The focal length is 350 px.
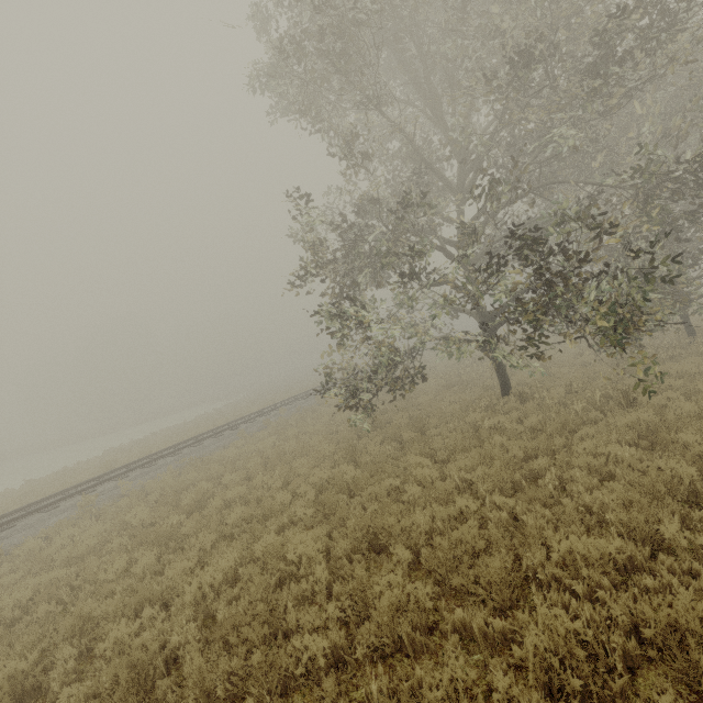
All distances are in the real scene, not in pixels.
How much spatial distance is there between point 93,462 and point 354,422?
21057 millimetres

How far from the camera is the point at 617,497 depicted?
18.7 feet

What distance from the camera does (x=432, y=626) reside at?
15.0 feet

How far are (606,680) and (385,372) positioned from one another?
27.1 ft

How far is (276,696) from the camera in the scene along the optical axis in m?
3.69

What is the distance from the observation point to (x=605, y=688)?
3.21m

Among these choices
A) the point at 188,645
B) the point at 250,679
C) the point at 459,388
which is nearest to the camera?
the point at 250,679

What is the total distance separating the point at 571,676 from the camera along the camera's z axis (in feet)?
10.5

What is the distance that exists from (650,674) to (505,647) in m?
1.31

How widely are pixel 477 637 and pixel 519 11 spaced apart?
12003mm

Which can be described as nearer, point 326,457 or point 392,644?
point 392,644

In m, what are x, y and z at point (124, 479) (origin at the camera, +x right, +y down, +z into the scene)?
(-9.45, 5.33, 14.65)

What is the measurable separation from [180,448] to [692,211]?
68.9 feet

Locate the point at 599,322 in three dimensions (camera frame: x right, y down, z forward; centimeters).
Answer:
(446, -52, 632)

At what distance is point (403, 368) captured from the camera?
1269cm

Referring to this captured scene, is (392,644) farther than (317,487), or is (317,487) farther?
(317,487)

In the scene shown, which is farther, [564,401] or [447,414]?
[447,414]

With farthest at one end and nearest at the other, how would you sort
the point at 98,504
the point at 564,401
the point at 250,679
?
the point at 98,504
the point at 564,401
the point at 250,679

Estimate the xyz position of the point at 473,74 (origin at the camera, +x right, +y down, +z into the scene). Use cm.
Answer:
(386, -874, 1108)

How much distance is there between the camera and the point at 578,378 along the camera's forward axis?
40.1ft

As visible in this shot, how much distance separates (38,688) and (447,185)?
15.1 meters

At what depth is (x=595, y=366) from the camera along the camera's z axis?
44.0ft
